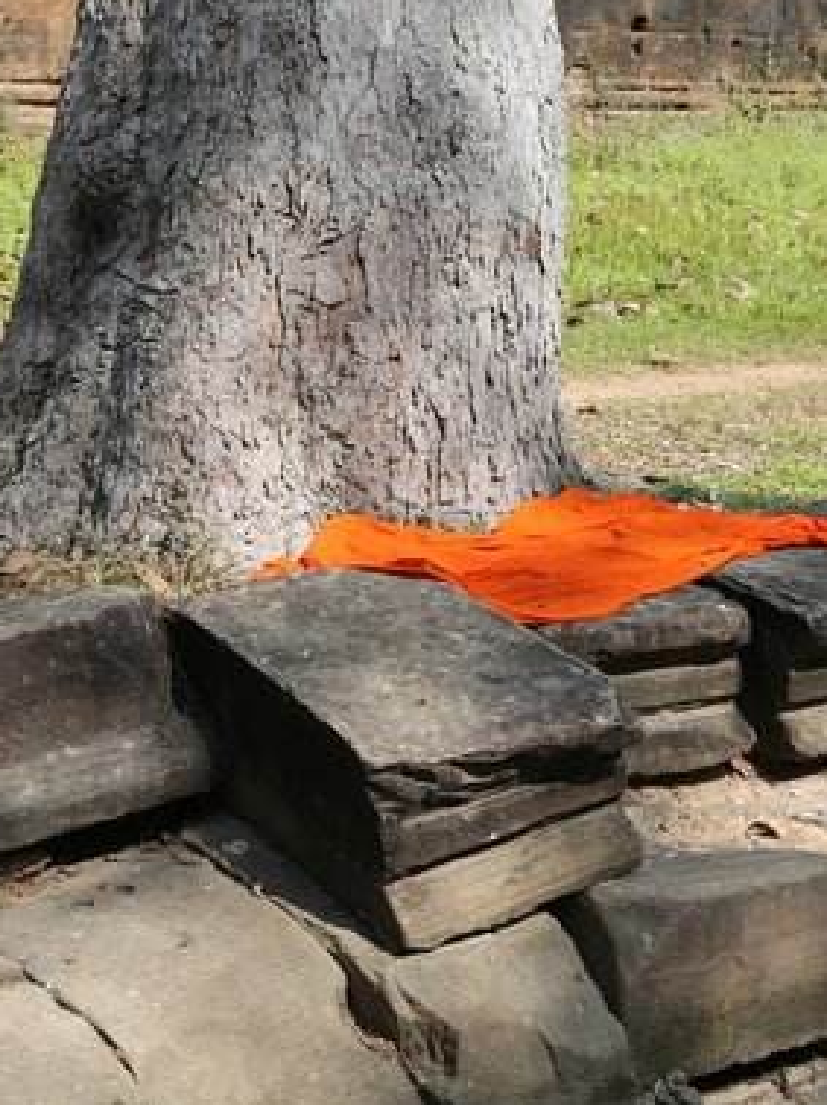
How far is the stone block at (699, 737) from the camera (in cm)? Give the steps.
Opposite edges: (627, 753), (755, 736)
Physical size ≈ 24.2 cm
Size in the image = √((755 − 627)² + (753 − 736)²) = 129 px
Focal length ≈ 2050 px
Depth = focal length × physical size / size in the image = 2050 × 24.2 / 129 = 384.6 cm
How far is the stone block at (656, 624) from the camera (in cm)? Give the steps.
Opposite edges: (561, 648), (746, 611)
Physical size ≈ 34.6 cm
Size in the image = √((746 − 561)² + (648 − 611)²) = 189 px
Depth = focal length × physical size / size in the image = 2050 × 34.6 / 189 = 375.3 cm
